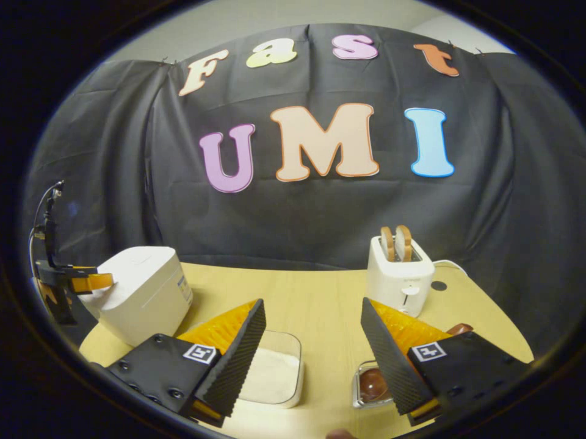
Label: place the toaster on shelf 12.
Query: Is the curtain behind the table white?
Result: No, the curtain is black.
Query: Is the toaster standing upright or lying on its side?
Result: Standing upright
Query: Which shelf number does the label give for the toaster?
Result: Shelf 12
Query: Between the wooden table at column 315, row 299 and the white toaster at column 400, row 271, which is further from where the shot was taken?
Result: wooden table
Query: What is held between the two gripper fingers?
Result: The gripper is not holding anything between its fingers.
